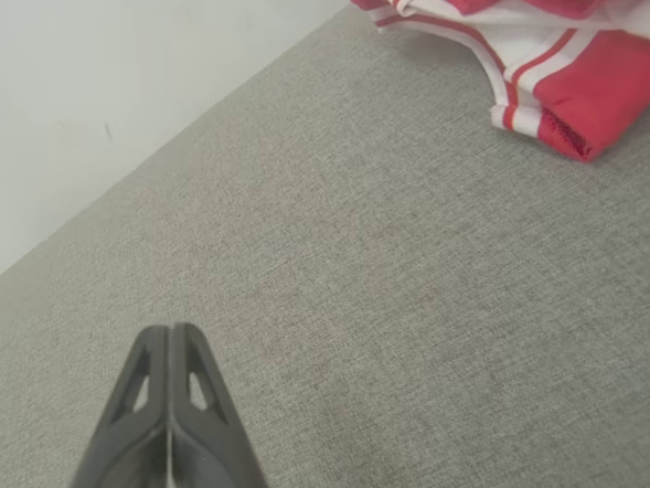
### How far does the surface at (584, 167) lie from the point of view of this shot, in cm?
From the viewpoint of this photo, the surface at (584, 167) is 21.1 centimetres away.

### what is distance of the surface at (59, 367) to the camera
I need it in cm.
Along the camera's viewing axis, the surface at (59, 367) is 27.2 centimetres out.

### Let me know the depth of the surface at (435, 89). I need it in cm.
The distance from the camera to the surface at (435, 89) is 28.2 centimetres.

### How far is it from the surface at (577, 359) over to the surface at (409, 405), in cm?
As the crow flies, the surface at (577, 359) to the surface at (409, 405) is 4.7 centimetres.

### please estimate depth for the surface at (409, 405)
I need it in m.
The surface at (409, 405) lies at roughly 0.176 metres from the camera.

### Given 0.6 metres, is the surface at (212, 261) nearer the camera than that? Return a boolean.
true

